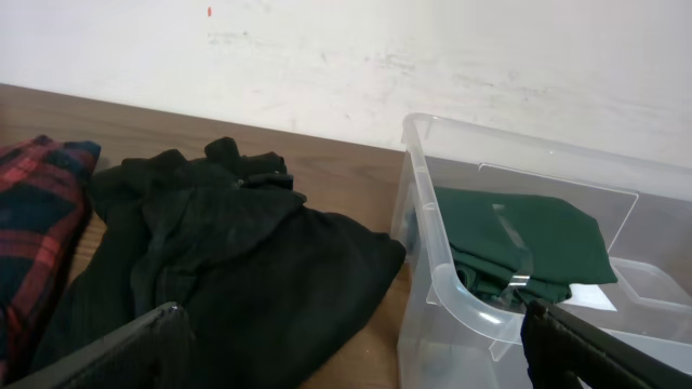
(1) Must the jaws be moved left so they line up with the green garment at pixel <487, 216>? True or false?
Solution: false
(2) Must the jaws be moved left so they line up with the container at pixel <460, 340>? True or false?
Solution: false
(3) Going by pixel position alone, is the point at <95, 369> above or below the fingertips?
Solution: below
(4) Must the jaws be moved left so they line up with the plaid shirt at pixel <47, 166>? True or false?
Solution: true
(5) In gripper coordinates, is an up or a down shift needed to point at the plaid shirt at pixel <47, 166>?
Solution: down
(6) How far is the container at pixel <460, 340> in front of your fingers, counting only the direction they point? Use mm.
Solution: 59 millimeters
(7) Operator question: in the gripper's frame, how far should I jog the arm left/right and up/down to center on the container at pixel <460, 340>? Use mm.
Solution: right by 59 millimeters, then down by 75 millimeters
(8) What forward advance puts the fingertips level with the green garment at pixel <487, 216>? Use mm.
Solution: 231 millimeters
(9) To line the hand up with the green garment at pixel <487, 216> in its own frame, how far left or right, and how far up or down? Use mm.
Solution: right by 137 millimeters, then down by 99 millimeters
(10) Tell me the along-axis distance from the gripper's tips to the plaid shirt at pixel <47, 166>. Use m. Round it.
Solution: 0.23 meters
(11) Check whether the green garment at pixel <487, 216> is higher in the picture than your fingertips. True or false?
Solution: true
